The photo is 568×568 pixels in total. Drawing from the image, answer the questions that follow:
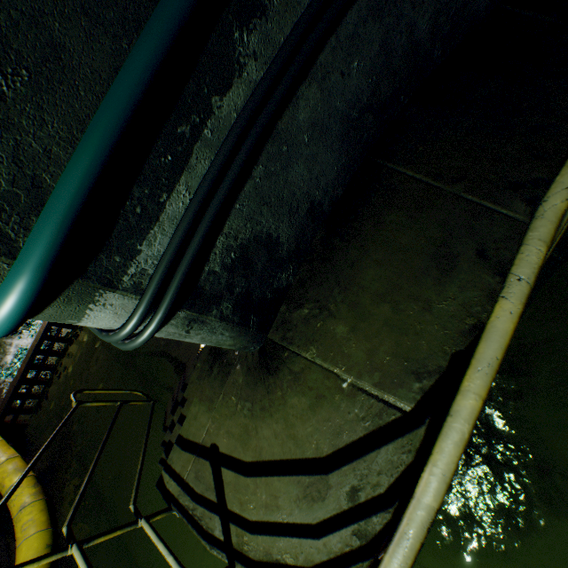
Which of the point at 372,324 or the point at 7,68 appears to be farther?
the point at 372,324

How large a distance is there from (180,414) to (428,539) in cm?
246

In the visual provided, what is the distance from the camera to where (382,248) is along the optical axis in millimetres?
2080

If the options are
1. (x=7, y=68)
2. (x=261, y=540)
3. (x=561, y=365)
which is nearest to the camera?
(x=7, y=68)

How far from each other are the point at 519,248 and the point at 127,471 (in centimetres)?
531

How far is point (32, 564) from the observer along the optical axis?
1.59m

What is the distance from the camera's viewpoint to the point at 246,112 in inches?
57.4

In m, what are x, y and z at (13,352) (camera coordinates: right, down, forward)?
(-19.94, 5.07, 20.95)

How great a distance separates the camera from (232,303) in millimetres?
1955

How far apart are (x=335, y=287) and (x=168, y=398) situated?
3.09 metres

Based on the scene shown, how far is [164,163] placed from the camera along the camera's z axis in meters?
1.32

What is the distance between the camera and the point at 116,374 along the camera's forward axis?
5.03 metres

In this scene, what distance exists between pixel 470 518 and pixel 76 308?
9.68 ft

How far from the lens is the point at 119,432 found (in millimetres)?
4500

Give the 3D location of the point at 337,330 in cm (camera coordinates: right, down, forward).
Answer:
(39, 34, 206)

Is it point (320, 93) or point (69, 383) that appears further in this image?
point (69, 383)

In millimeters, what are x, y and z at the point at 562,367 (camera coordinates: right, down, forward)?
(2061, 621, 2104)

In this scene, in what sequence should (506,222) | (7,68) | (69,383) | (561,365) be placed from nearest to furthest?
1. (7,68)
2. (506,222)
3. (561,365)
4. (69,383)

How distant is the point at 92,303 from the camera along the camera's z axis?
4.20 feet

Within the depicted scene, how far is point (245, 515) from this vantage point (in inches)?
78.7

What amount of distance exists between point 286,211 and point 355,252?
0.62 metres

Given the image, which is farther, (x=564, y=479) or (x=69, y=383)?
(x=69, y=383)

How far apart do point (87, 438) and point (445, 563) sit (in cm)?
540
